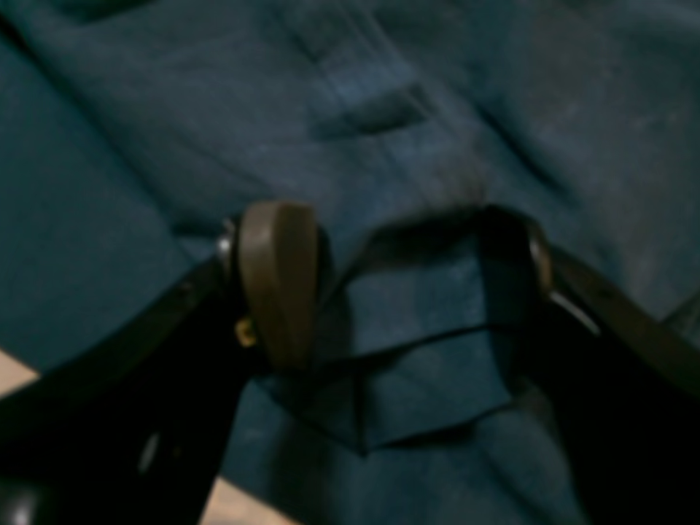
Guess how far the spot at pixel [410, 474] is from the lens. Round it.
Roughly 10 centimeters from the viewpoint.

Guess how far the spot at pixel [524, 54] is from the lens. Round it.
Roughly 10 centimeters from the viewpoint.

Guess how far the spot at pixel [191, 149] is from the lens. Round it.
Roughly 11 centimeters from the viewpoint.

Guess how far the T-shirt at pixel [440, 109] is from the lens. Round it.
Roughly 11 centimeters from the viewpoint.

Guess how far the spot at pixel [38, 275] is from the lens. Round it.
Roughly 13 centimeters from the viewpoint.

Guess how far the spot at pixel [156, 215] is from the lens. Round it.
Roughly 12 centimeters from the viewpoint.

